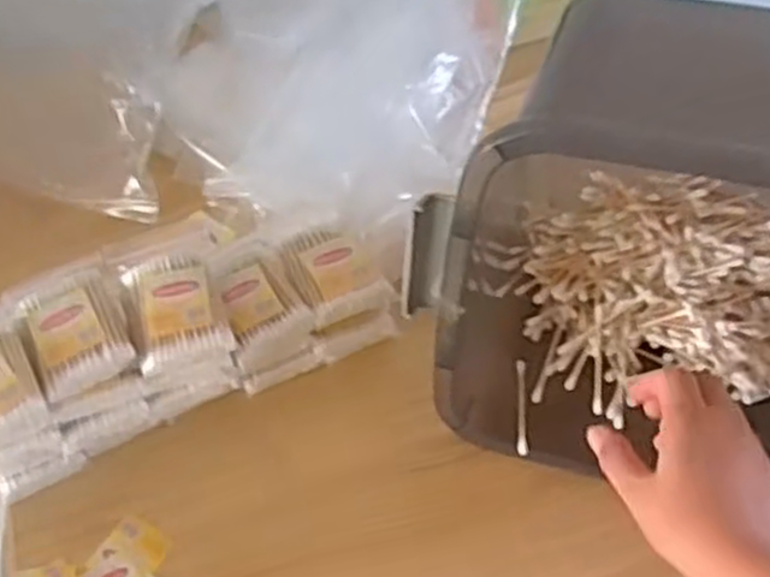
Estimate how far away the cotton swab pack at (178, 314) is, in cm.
56.2
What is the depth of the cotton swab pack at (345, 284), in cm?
60.2
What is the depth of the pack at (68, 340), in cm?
55.6
